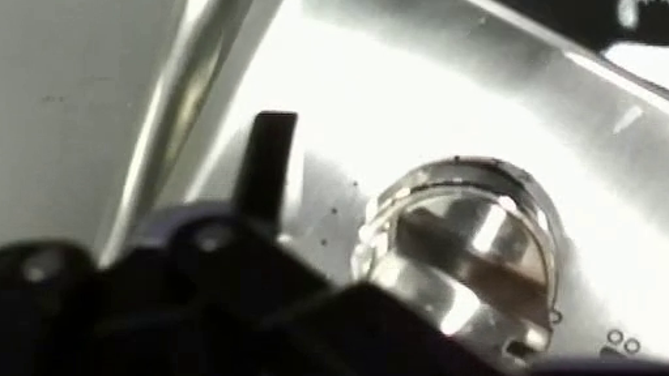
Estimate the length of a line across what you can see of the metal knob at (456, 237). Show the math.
Actual size ≈ 4.9 cm
Opposite edges: (376, 197), (558, 288)
Size in pixels = √((558 − 376)² + (288 − 197)²) = 203 px
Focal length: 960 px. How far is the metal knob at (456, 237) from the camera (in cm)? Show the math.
Distance = focal length × actual size ÷ size in pixels = 960 × 4.9 ÷ 203 = 23.2 cm
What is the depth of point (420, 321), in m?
0.095
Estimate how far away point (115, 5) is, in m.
1.180
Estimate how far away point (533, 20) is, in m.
0.231
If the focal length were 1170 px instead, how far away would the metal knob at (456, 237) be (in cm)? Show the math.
Distance = focal length × actual size ÷ size in pixels = 1170 × 4.9 ÷ 203 = 28.2 cm
